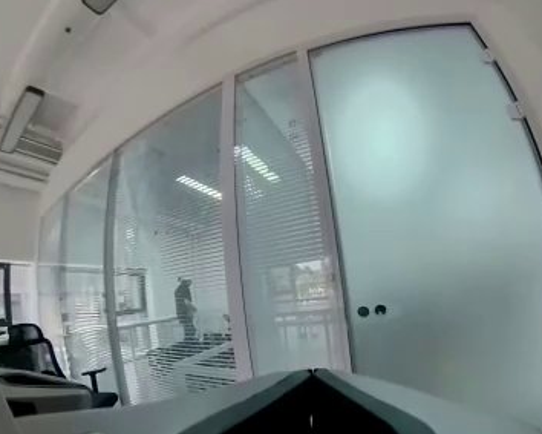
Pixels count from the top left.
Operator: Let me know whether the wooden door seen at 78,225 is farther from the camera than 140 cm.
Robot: I can't spot any wooden door.
